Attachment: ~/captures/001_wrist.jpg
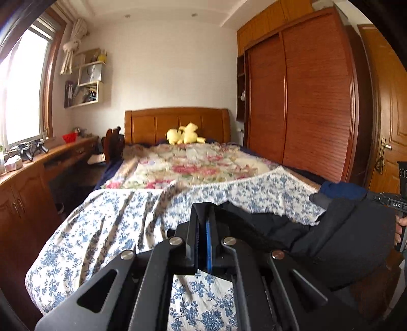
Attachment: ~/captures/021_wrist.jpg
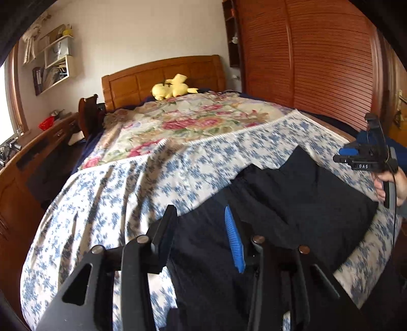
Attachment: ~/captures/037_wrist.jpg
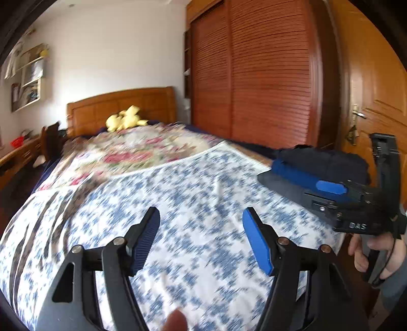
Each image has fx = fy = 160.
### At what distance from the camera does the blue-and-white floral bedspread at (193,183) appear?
0.66m

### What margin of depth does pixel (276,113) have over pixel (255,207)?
0.32m

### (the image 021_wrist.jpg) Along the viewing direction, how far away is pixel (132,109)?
1.40m

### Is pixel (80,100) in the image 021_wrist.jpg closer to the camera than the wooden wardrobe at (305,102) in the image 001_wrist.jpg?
yep

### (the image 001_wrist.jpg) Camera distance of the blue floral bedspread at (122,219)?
0.59m

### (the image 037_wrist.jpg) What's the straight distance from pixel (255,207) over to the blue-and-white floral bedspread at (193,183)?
0.28m

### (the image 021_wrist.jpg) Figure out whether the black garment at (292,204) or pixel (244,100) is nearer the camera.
the black garment at (292,204)

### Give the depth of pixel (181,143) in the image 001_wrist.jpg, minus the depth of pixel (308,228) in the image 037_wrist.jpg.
1.52m

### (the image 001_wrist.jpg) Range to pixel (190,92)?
2.03m

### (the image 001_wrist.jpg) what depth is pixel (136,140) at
1.90m

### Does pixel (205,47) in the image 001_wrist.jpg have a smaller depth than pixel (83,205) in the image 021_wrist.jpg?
nope

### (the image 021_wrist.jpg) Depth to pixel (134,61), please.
1.39m

